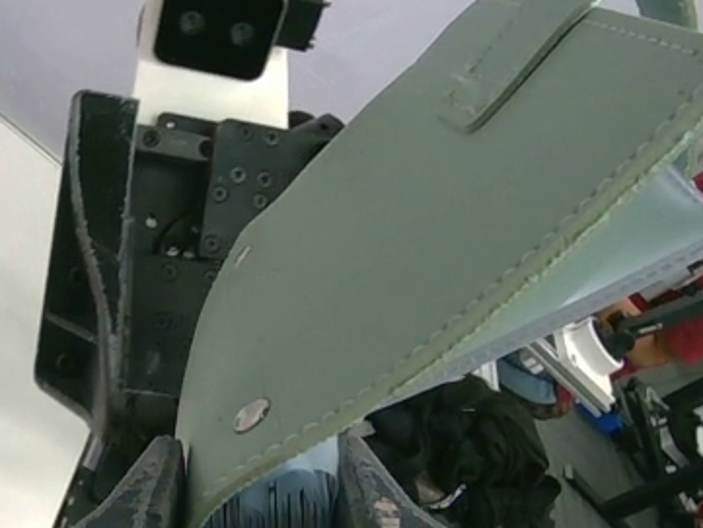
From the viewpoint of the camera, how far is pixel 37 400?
644 mm

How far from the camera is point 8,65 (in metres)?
0.860

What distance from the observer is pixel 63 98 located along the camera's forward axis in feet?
2.899

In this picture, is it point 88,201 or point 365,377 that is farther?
point 88,201

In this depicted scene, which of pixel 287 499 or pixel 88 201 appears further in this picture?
pixel 88 201

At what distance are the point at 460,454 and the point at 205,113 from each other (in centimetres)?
74.3

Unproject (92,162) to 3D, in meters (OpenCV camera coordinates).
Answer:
(-0.084, -0.033, 0.269)

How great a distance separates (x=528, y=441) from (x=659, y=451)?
3475 millimetres

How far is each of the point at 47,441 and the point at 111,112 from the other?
0.430 m

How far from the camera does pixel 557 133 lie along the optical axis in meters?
0.121

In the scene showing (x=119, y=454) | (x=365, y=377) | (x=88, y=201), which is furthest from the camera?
(x=88, y=201)

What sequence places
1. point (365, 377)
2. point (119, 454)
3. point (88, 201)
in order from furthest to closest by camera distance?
point (88, 201) → point (119, 454) → point (365, 377)

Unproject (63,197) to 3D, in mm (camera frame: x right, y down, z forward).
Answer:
(-95, -22, 272)

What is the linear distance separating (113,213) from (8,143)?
1.974ft

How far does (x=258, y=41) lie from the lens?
0.301 metres

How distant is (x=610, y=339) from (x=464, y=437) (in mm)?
715

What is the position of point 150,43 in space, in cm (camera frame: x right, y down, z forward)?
(-7.2, -7.8, 30.1)

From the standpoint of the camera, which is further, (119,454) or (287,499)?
(119,454)

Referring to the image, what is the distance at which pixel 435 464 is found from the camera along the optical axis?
0.964m

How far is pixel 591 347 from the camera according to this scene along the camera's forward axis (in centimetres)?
161.2

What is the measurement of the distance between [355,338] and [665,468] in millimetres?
4440

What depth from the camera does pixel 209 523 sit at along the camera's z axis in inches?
4.92

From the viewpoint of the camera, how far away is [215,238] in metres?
0.295
